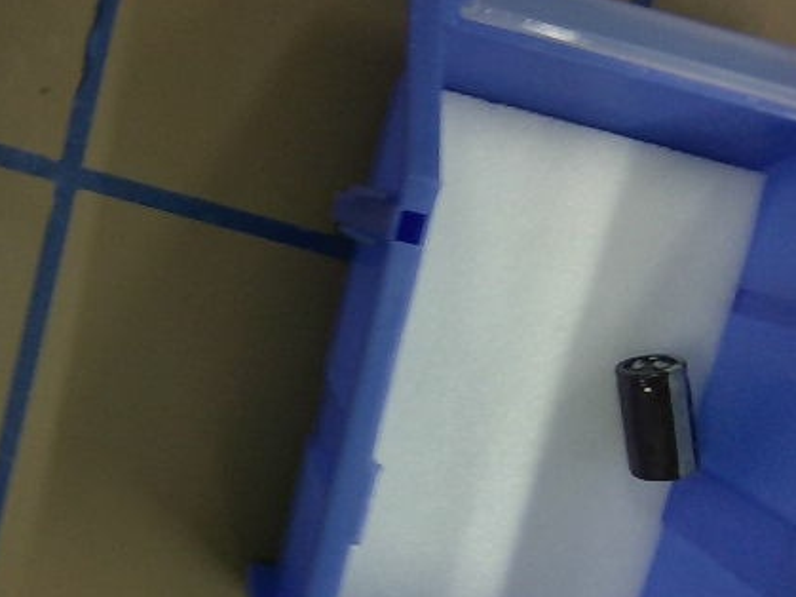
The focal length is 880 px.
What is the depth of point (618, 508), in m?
0.446
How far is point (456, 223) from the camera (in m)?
0.418
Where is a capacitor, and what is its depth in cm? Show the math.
Position in the image: (654, 385)
Edge pixels: (649, 354), (666, 480)
Apparent size = √((666 - 649)² + (480 - 354)²) = 127 px
Actual size ≈ 6.2 cm
Distance from the camera = focal length · actual size / apparent size = 880 · 6.2 / 127 = 43.0 cm
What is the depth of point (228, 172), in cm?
41.2
